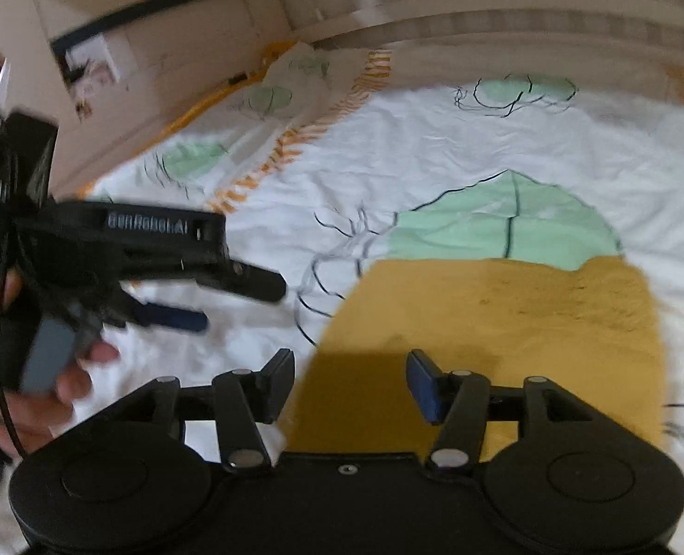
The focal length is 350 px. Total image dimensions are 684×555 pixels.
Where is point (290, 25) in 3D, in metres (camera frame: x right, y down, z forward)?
(-0.194, -0.923, 1.011)

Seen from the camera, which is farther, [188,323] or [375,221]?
[375,221]

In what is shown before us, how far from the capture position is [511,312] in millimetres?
205

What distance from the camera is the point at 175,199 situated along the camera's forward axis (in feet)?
1.813

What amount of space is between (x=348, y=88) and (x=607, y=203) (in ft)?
2.348

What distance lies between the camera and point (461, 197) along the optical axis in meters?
0.334

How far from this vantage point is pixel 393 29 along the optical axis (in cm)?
85.7

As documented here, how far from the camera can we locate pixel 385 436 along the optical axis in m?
0.167

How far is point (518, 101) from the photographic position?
47.8 cm

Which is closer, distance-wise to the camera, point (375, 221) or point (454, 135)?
point (375, 221)

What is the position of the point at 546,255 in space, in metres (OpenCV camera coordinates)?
(0.157, -0.017, 0.233)

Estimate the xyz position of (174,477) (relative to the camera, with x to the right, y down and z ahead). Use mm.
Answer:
(-29, 35, 48)

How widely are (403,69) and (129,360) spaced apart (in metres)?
0.872

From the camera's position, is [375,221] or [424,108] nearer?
[375,221]

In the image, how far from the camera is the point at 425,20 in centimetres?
78.8

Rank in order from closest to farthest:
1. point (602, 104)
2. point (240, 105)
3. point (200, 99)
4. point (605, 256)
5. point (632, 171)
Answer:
1. point (605, 256)
2. point (632, 171)
3. point (602, 104)
4. point (240, 105)
5. point (200, 99)

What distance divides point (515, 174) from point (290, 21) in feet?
3.693

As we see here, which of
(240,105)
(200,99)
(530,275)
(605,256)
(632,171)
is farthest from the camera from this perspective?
(200,99)

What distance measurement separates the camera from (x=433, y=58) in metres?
0.743

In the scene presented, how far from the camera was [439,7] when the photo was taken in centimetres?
72.3

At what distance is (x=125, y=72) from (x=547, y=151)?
983 mm

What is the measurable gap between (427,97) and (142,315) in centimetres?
64.8

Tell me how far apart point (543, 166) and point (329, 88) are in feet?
2.105
